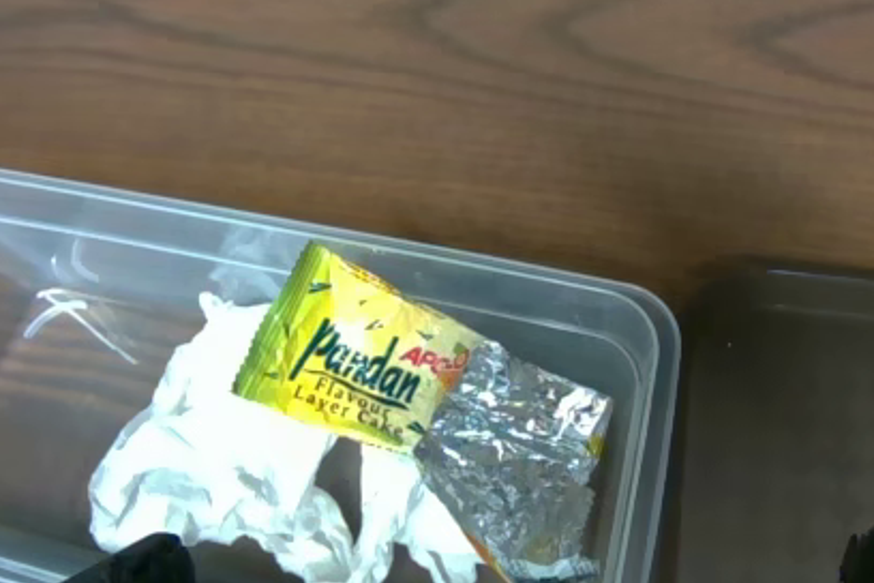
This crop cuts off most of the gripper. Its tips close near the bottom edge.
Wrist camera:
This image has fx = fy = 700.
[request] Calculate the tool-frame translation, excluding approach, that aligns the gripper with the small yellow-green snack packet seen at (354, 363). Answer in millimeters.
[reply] Aligning the claw with the small yellow-green snack packet seen at (354, 363) in the gripper's own frame takes 55 mm to the left and 47 mm down.
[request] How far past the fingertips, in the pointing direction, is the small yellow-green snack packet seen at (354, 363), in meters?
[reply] Approximately 0.140 m.
